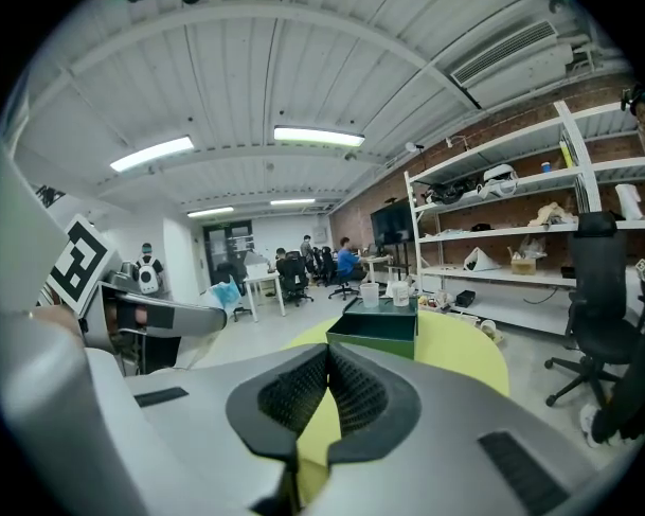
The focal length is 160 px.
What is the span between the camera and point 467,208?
1.787 metres

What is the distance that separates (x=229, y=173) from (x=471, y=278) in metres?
4.801

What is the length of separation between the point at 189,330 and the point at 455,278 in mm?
2948

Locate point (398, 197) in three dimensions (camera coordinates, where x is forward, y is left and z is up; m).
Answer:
(3.101, -1.602, 1.292)

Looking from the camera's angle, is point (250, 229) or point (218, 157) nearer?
point (218, 157)

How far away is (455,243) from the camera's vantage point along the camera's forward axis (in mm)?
2031

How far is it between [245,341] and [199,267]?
4.352 meters

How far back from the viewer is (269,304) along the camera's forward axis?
3.741 metres

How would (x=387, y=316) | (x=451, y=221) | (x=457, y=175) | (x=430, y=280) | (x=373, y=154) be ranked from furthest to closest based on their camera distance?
(x=373, y=154)
(x=430, y=280)
(x=451, y=221)
(x=457, y=175)
(x=387, y=316)

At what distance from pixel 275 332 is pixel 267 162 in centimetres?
316.8

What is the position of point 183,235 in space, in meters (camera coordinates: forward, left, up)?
(3.925, 4.103, 0.695)

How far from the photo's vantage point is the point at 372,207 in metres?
3.985

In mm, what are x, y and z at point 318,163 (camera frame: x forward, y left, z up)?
(3267, 103, 2074)

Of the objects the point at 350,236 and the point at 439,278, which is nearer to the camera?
the point at 439,278

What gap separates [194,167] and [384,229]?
392.0cm

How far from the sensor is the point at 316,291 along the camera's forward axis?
4.381 m

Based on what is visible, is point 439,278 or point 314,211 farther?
point 314,211

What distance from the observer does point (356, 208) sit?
4678 mm

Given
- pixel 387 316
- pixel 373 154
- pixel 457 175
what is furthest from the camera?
pixel 373 154

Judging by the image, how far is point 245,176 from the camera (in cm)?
326.3

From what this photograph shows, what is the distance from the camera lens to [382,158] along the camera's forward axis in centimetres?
314.1

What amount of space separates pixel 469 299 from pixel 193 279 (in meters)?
6.364

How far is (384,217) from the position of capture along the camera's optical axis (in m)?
2.990
